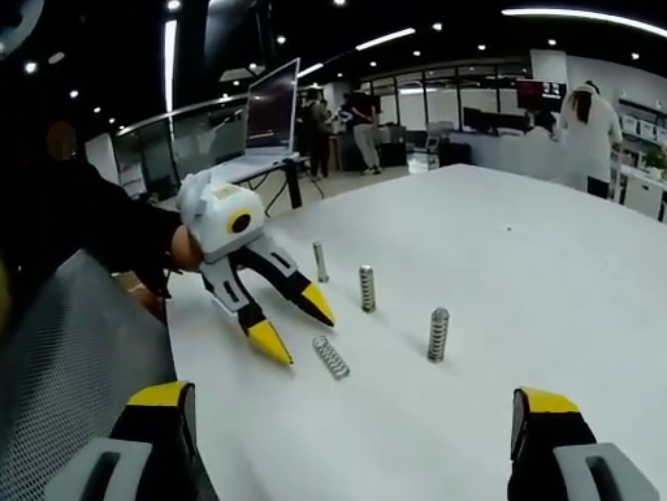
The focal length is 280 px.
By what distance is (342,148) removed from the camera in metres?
4.62

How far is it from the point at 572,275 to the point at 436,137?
5.26 meters

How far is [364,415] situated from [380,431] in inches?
0.79

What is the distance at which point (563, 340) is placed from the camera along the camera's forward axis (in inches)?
8.20

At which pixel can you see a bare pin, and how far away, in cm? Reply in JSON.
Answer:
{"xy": [320, 262], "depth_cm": 37.7}

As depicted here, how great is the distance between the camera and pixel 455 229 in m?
0.49

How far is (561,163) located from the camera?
93.9cm

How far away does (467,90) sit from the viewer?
443.7cm

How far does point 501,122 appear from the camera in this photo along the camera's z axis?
12.948 feet

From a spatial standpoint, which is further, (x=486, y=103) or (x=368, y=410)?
(x=486, y=103)

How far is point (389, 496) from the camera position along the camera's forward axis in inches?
5.02

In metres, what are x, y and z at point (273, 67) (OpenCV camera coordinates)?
(-0.186, -0.553, 0.683)

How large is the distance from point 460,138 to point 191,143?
5003 millimetres

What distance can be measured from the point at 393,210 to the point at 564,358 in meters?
0.49

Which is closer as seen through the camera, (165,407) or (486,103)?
(165,407)

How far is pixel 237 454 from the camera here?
16.9cm

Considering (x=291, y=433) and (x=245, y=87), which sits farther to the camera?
(x=245, y=87)

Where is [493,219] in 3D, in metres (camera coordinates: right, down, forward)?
(0.341, -0.073, 0.519)
